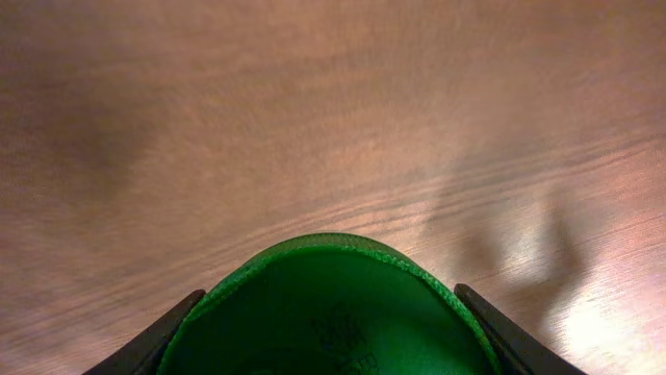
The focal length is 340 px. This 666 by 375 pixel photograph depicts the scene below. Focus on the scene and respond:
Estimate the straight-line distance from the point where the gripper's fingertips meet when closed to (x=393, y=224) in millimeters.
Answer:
215

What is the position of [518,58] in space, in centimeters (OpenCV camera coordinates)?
(18.1, -12.7, 32.8)

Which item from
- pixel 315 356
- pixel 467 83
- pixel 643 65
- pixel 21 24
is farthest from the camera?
pixel 643 65

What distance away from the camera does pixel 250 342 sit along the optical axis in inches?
2.49

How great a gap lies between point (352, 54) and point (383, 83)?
0.122ft

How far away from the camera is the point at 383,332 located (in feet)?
0.21

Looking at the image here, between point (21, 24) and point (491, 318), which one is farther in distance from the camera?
point (21, 24)

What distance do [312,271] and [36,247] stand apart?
28.2 cm

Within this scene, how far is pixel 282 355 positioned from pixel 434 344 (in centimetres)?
3.0

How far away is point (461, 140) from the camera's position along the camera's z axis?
31.6cm

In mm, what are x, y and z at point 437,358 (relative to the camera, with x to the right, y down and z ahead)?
(21, 34, 67)

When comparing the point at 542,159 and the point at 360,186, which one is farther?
the point at 542,159

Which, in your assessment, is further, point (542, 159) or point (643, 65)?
point (643, 65)

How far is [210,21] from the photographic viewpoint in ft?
0.88

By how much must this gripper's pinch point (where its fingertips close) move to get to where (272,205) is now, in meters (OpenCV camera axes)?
(-0.050, -0.019, 0.186)

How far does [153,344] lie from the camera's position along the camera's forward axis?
64 mm

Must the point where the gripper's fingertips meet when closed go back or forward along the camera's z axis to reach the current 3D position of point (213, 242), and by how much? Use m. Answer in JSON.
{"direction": "forward", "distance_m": 0.177}

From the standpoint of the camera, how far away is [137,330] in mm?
261

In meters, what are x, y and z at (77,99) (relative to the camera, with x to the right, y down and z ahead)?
(-0.192, -0.067, 0.251)

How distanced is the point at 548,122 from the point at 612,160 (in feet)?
0.29

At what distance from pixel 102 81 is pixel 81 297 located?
16.4 centimetres

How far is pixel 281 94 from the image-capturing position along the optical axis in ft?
0.93

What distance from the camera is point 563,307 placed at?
0.34 meters

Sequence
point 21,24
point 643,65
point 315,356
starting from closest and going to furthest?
point 315,356, point 21,24, point 643,65

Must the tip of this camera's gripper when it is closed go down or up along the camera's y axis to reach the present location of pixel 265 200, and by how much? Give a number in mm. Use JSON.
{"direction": "up", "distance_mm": 24}

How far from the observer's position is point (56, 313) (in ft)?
0.82

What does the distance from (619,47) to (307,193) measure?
0.36 metres
